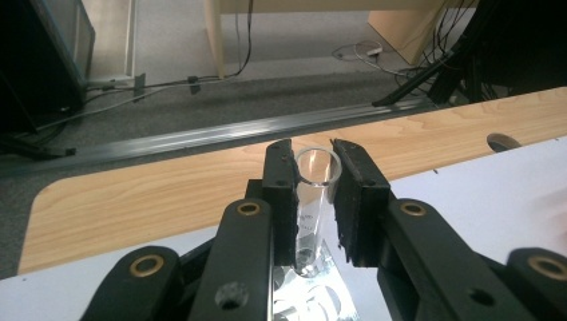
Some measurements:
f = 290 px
Relative to the camera, the point at [458, 100] sits at a depth of 147.5 cm.
Straight-line distance, the point at [458, 100] to the point at [455, 98]: 2.1 cm.
The actual distance between the point at [42, 224] and the point at [165, 154] is close to 92.7 cm.
The point at [165, 154] has a depth from the camera of 114.9 cm.
The photo places the point at [455, 98] at a depth of 148.7 cm.
